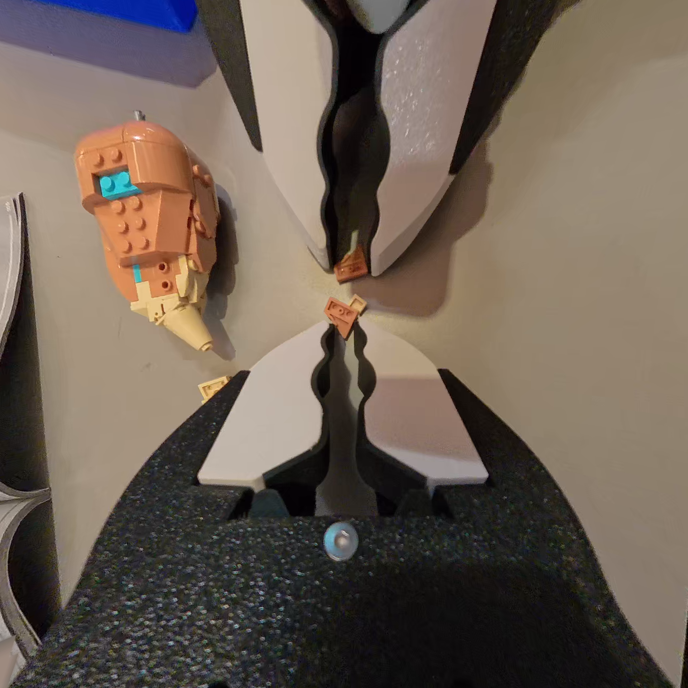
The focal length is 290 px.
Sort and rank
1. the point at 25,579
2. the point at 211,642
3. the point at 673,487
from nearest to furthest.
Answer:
1. the point at 211,642
2. the point at 673,487
3. the point at 25,579

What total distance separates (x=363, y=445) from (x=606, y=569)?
147 mm

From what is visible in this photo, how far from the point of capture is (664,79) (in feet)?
0.439

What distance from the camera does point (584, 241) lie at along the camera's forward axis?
13.6 centimetres

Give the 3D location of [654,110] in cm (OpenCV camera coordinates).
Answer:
(14.4, -10.8, 13.4)

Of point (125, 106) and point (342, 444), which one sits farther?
point (125, 106)

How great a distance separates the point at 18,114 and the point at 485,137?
0.278 meters

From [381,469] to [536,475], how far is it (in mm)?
34

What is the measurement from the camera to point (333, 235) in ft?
0.426

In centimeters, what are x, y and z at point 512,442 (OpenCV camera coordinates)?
(4.1, 2.4, 7.1)

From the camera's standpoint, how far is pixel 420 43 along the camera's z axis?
0.077 metres

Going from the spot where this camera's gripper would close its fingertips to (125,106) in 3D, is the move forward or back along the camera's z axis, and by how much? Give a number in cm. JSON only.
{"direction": "forward", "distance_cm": 2.6}

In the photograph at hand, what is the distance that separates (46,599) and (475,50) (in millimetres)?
313

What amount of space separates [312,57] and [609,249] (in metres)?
0.147

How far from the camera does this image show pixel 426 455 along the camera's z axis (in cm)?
6.8

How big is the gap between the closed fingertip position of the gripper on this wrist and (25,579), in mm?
233

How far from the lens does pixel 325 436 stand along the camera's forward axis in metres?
0.073

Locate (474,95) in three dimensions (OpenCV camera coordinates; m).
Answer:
(0.037, -0.071, 0.083)

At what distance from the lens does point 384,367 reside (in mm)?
96

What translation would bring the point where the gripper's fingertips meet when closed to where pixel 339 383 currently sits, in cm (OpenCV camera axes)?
(-0.1, 3.0, 0.4)

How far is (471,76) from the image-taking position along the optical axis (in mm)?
80

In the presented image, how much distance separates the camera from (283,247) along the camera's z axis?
0.155m

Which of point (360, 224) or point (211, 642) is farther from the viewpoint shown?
point (360, 224)

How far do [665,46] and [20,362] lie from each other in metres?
0.376

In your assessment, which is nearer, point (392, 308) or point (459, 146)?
point (459, 146)

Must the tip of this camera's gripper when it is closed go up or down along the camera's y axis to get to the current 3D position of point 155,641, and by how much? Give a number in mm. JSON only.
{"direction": "down", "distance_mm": 50}

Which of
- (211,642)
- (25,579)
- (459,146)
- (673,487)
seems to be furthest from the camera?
(25,579)
